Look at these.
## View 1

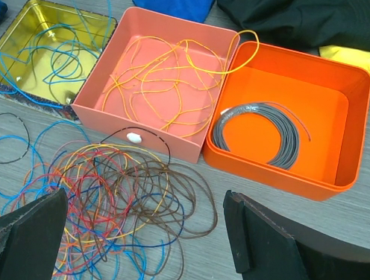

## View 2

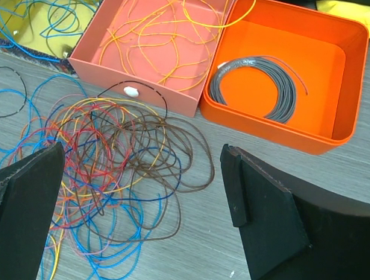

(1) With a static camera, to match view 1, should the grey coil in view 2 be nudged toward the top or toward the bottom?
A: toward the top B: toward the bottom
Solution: B
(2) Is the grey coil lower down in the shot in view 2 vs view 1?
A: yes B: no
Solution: B
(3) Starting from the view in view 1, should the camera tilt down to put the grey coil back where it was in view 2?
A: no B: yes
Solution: B
